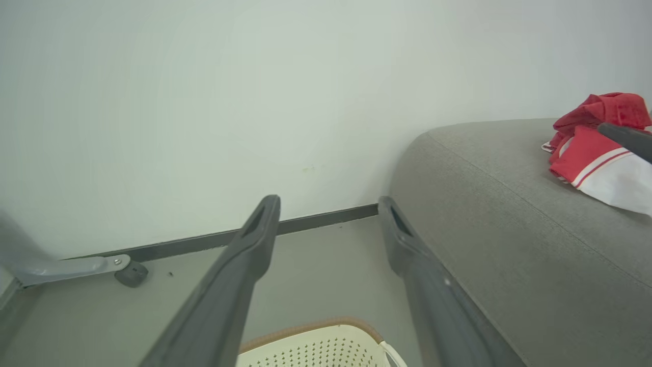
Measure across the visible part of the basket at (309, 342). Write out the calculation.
Physical size ≈ 20.9 cm
Opposite edges: (248, 342), (385, 342)
Size in pixels = 385 - 248 = 137 px
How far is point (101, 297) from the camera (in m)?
0.538
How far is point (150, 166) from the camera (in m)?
0.505
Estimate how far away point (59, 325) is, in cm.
47.9
